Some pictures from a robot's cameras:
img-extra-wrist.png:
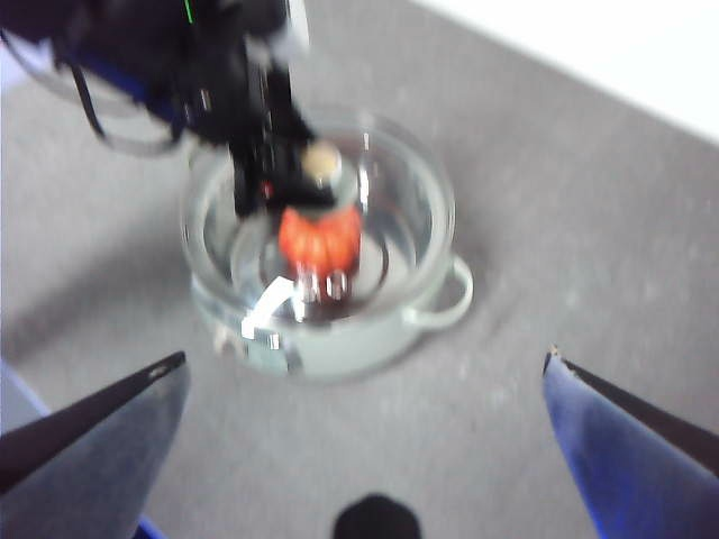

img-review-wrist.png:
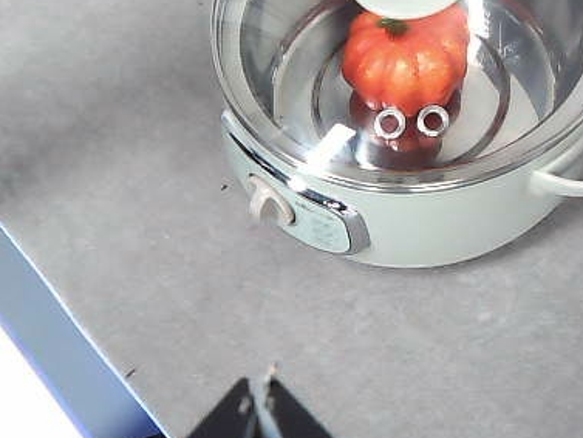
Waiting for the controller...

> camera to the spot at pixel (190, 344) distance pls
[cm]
Approx. 49.7 centimeters.
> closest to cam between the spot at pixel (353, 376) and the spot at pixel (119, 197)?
The spot at pixel (353, 376).
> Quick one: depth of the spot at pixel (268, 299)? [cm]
Approx. 50.3 centimeters.
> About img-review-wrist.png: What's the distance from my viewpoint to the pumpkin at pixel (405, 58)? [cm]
Approx. 43.2 centimeters.
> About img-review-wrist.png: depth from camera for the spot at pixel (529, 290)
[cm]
Approx. 47.7 centimeters.
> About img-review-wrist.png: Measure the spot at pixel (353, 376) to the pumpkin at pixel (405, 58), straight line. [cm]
Approx. 21.0 centimeters.
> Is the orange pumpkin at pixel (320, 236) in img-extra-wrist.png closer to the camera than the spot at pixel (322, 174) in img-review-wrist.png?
No.
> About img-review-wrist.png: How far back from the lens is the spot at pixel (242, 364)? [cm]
Approx. 48.6 centimeters.
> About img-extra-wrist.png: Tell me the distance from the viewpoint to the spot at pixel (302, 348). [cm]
Approx. 41.3 centimeters.
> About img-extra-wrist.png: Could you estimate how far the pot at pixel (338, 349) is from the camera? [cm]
Approx. 42.1 centimeters.
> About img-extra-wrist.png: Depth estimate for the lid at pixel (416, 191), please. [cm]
Approx. 48.9 centimeters.
